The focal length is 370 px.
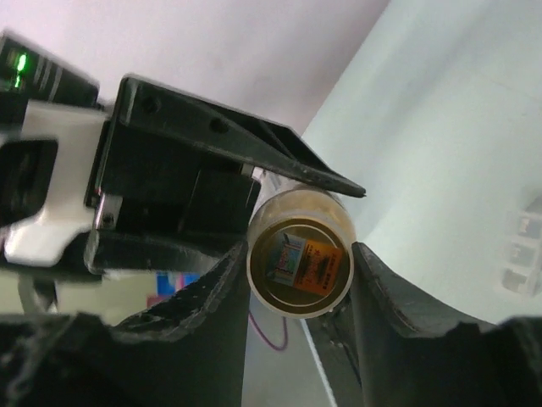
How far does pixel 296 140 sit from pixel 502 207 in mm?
294

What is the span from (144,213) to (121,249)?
0.084 ft

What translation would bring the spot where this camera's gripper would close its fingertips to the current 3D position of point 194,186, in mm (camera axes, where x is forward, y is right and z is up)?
(70, -58, 27)

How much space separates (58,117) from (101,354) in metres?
0.175

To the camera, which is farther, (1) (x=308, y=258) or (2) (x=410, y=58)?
(2) (x=410, y=58)

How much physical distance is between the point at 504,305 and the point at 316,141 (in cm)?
45.2

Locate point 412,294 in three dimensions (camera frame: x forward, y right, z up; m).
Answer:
(0.086, 0.035, -0.022)

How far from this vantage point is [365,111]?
2.016ft

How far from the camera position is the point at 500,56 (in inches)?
16.60

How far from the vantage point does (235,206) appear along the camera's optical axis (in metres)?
0.239

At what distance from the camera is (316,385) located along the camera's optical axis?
0.564 m

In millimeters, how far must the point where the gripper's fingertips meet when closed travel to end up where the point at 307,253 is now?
17

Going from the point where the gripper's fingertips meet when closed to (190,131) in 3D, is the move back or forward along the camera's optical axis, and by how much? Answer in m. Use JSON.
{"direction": "forward", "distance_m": 0.036}

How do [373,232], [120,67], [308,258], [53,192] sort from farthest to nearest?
[120,67], [373,232], [53,192], [308,258]

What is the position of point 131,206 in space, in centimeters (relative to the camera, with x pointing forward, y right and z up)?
(20.4, -7.4, -0.2)

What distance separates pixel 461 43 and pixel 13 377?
57.5 centimetres

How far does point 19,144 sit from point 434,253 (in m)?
0.431

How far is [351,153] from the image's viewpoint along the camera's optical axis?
0.622m

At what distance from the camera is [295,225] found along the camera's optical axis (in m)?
0.132

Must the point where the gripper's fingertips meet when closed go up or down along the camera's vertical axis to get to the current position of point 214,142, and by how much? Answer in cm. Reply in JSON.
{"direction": "up", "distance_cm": 4.8}

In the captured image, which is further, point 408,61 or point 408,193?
point 408,61

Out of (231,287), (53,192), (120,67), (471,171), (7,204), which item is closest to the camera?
(231,287)

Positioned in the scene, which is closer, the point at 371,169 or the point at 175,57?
the point at 371,169

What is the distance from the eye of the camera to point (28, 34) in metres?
0.579

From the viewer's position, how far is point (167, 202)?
0.693 feet

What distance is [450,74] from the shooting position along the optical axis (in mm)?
479

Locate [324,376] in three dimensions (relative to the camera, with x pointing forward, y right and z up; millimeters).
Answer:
(551, 83, -264)
